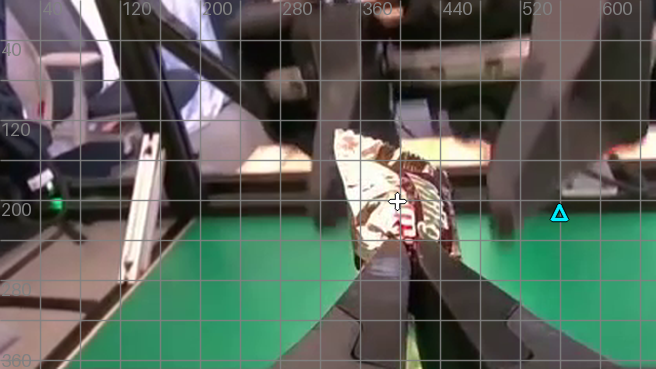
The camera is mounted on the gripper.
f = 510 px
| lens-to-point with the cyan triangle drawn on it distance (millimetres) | 459 |
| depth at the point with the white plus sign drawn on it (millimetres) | 117 |
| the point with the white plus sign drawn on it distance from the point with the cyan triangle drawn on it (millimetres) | 396 |
